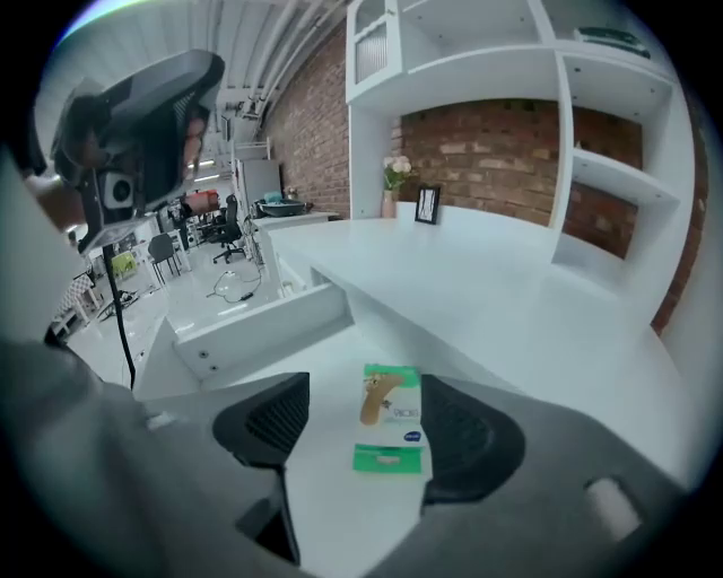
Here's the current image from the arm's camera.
### What's the depth of the drawer seen at column 260, row 322 in this frame?
Approx. 0.23 metres.

### how far apart the drawer seen at column 260, row 322 and the spot at pixel column 202, row 315
Approx. 1.91 metres.

### camera to the spot at pixel column 202, row 315 distance pls
Approx. 1.39 metres.

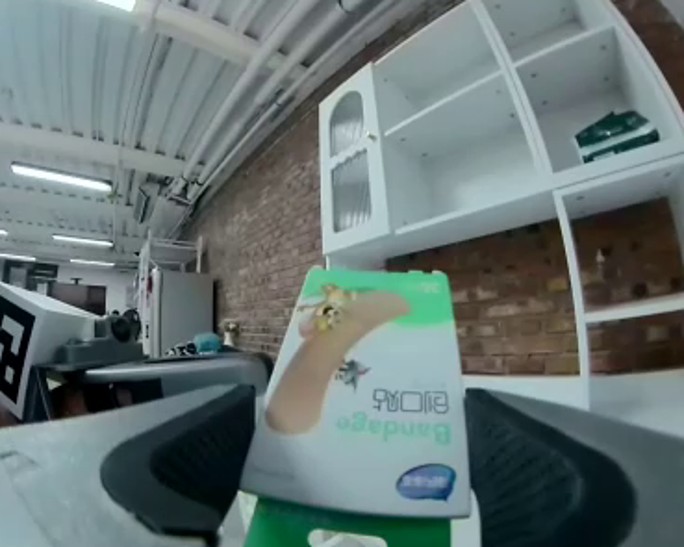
### What's the depth of the spot at pixel column 575, row 355 in this frame?
Approx. 0.65 metres.

### how far apart the bandage box seen at column 367, row 397 and the spot at pixel column 147, row 143
Approx. 3.95 metres.

### camera to the bandage box seen at column 367, row 397 distance pls
Approx. 0.09 metres.

